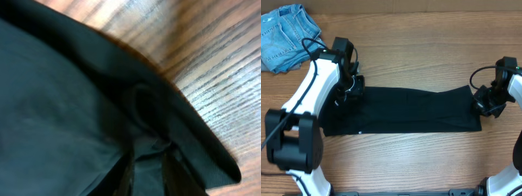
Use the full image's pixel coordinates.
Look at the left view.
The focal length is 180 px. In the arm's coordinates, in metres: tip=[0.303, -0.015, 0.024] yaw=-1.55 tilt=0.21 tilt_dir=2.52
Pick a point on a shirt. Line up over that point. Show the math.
Shirt: at (41, 109)
Going straight down, the gripper lands at: (151, 131)
Error right in the image ≈ -0.077 m
Error up in the image ≈ 0.008 m
Image right, in the arm's axes = (cos(yaw), sin(yaw)) = (cos(-1.55), sin(-1.55)) = (0.021, -1.000)
Image up, in the arm's axes = (-sin(yaw), cos(yaw)) = (1.000, 0.021)
Move = error right × image right + error up × image up = -0.077 × (0.021, -1.000) + 0.008 × (1.000, 0.021) = (0.006, 0.077) m
Goal = tip + move = (0.303, -0.015) + (0.006, 0.077) = (0.309, 0.062) m
Distance to move = √(0.006² + 0.077²) = 0.077 m
Lined up before moving (within 0.02 m)? 0.077 ≥ 0.02, so no
